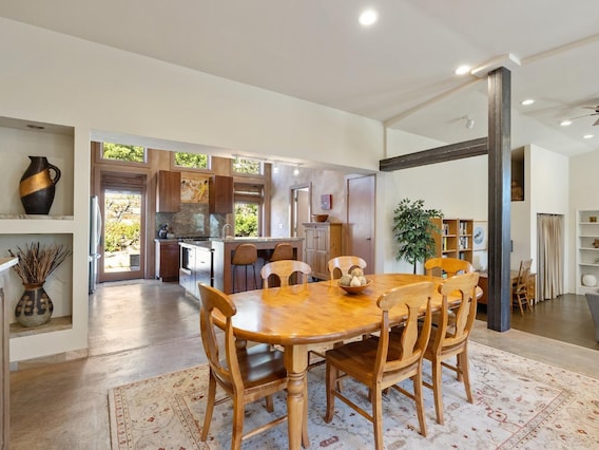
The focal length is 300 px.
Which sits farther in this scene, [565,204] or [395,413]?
[565,204]

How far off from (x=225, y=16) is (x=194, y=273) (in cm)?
372

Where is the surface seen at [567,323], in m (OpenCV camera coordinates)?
(4.28, 1.57, 4.74)

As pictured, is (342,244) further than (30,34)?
Yes

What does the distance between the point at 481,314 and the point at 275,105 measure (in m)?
4.74

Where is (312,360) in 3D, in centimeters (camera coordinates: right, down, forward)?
(12, 124, 280)

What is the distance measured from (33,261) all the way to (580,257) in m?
9.90

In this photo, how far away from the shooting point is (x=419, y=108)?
175 inches

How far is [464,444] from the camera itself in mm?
1688

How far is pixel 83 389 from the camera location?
233cm

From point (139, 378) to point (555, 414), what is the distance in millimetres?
2993

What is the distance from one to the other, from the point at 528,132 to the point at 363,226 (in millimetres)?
3429

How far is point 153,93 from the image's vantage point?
3252mm

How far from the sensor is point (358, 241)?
225 inches

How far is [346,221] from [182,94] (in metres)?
3.68

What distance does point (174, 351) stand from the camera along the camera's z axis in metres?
3.02

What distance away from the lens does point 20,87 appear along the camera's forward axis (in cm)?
265

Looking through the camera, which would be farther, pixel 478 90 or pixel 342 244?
pixel 342 244

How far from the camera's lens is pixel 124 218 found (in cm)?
708

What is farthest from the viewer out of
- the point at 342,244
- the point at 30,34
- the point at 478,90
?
the point at 342,244

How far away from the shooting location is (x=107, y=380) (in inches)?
96.5

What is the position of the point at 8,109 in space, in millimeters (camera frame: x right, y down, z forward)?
(-2415, -962, 2607)

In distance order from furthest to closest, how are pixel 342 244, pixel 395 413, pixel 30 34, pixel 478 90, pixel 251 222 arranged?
pixel 251 222, pixel 342 244, pixel 478 90, pixel 30 34, pixel 395 413
